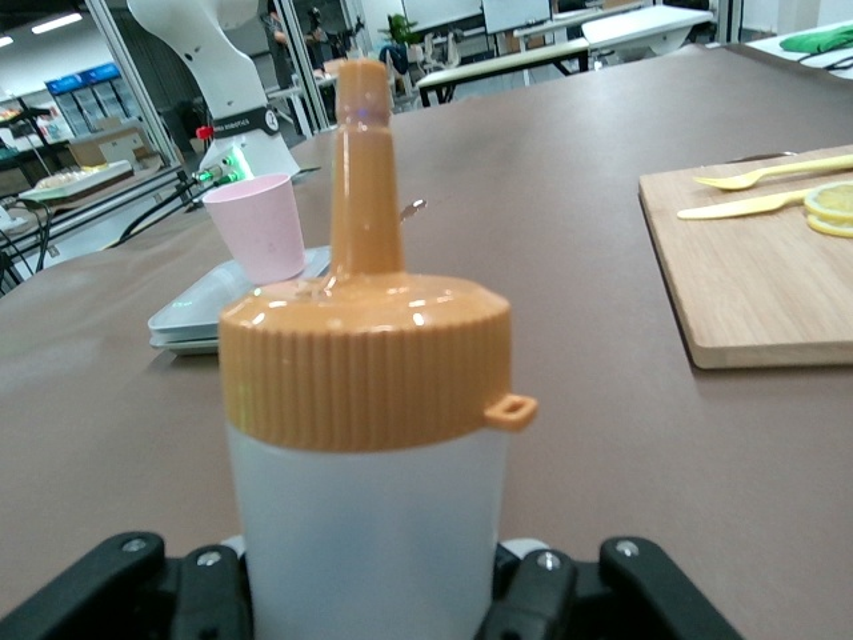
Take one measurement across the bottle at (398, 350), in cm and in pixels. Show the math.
Physical size ≈ 4.8 cm
Edges: (222, 370), (509, 338)
Apparent size = √((509 − 222)² + (370 − 338)²) = 289 px
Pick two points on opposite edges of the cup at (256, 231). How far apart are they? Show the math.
Physical size ≈ 6.3 cm
Edges: (225, 239), (298, 221)
Apparent size = √((298 − 225)² + (239 − 221)²) = 75 px
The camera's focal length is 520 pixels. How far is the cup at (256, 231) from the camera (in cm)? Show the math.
Depth = focal length × physical size / apparent size = 520 × 6.3 / 75 = 43.7 cm
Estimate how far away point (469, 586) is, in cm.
9.5
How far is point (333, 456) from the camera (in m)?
0.077
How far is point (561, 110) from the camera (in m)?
1.061
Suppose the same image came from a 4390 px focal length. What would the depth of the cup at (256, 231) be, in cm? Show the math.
Depth = focal length × physical size / apparent size = 4390 × 6.3 / 75 = 368.8 cm
